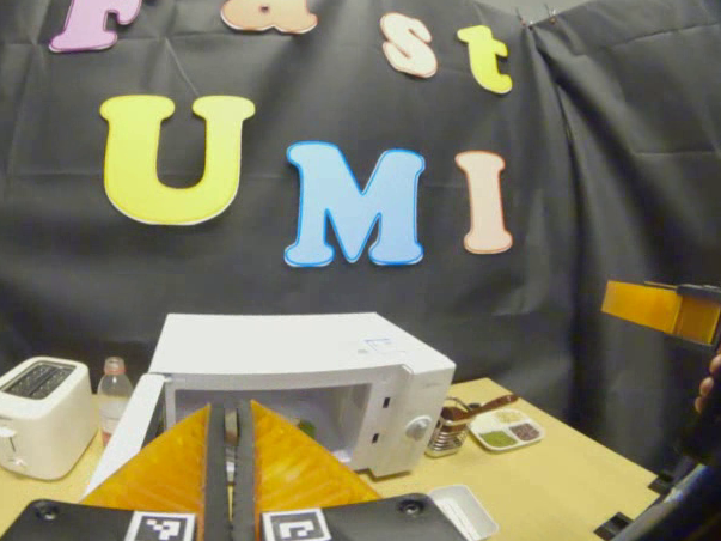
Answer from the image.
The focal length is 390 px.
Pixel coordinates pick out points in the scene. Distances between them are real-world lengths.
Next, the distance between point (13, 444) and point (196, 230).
23.8 inches
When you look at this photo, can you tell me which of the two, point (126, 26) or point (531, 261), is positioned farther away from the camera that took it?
Point (531, 261)
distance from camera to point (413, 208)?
38.4 inches
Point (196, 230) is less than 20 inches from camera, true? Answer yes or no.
No
